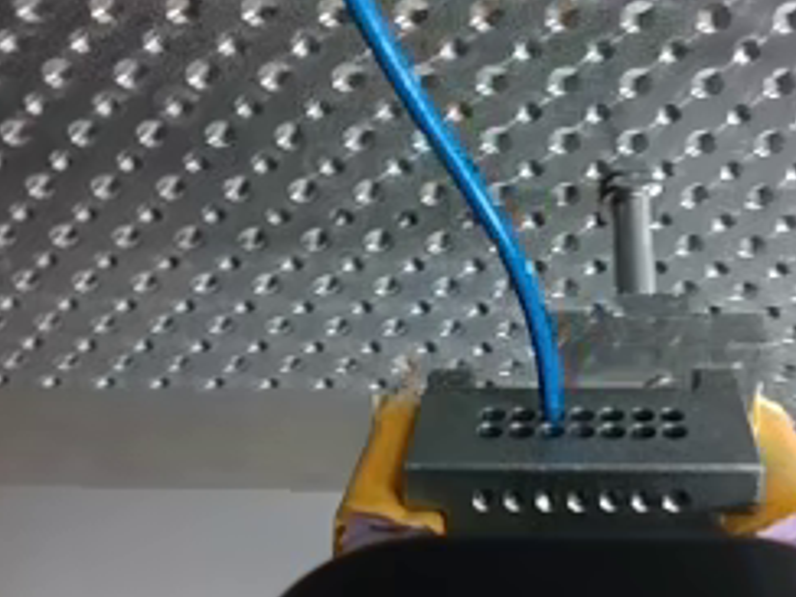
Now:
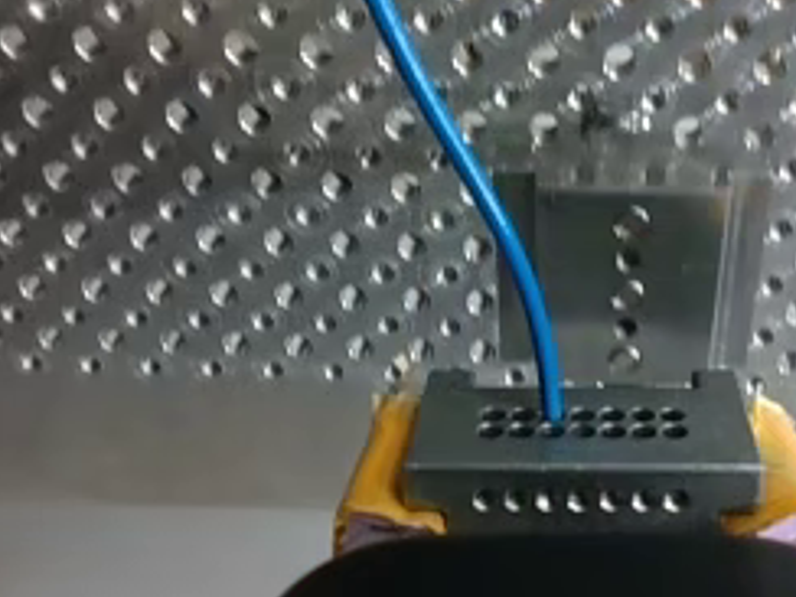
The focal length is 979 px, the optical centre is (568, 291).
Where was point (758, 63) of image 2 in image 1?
[759, 137]
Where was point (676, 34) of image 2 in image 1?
[686, 115]
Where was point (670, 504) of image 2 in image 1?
moved
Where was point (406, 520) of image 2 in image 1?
on the gripper
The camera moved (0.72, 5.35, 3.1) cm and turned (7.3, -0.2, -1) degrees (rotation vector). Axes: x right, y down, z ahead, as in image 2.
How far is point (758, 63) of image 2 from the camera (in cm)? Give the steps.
Match in image 1: (759, 137)
Lens distortion: small
Without the rotation = (759, 137) rotated by (-7.3, 0.2, 1) degrees = (762, 266)
Shift in y = 266 - 63 = 203 px
Pixels from centre = 266 - 291 = -25 px
Depth = (focal length · move down - pixels from centre · move ahead) / shift = (979 · 5.35 - (-25) · 3.1) / 203 = (5237.65 - (-77.5)) / 203 = 5315.15 / 203 = 26.2 cm
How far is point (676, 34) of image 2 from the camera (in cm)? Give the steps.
Match in image 1: (686, 115)
Lens distortion: small
Without the rotation = (686, 115) rotated by (-7.3, 0.2, 1) degrees = (690, 244)
Shift in y = 244 - 34 = 210 px
Pixels from centre = 244 - 291 = -47 px
Depth = (focal length · move down - pixels from centre · move ahead) / shift = (979 · 5.35 - (-47) · 3.1) / 210 = (5237.65 - (-145.7)) / 210 = 5383.35 / 210 = 25.6 cm
